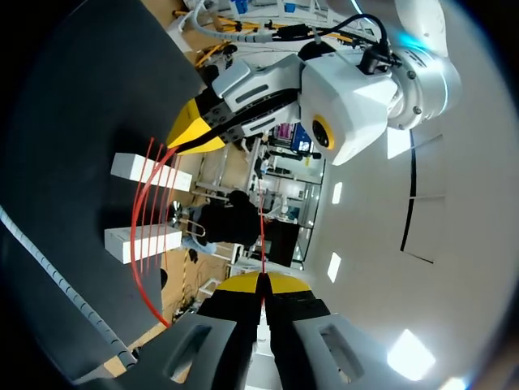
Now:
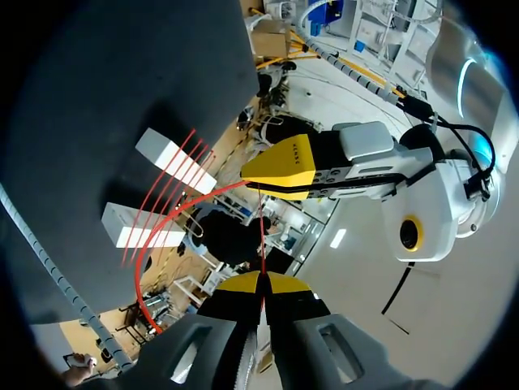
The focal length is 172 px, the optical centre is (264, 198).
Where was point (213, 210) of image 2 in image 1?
[204, 205]
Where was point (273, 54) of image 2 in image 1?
[210, 44]
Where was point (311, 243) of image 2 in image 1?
[314, 206]
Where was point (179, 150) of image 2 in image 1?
[146, 160]
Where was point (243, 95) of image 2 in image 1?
[190, 92]
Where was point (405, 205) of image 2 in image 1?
[308, 112]
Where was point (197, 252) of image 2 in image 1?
[208, 252]
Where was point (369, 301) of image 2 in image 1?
[385, 242]
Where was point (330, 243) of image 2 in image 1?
[331, 200]
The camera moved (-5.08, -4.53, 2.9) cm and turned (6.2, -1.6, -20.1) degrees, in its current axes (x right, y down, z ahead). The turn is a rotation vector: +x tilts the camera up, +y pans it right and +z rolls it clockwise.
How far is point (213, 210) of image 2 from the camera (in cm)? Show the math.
In image 1: (204, 205)
Lens distortion: small
With the camera's turn undone = (204, 205) rotated by (-6.2, 1.6, 20.1) degrees = (207, 203)
Shift in y = 203 - 210 = -7 px, too small to triangulate
Estimated depth: about 163.6 cm
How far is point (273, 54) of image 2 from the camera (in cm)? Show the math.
In image 1: (210, 44)
Lens distortion: too large to triangulate
Estimated depth: about 106.0 cm
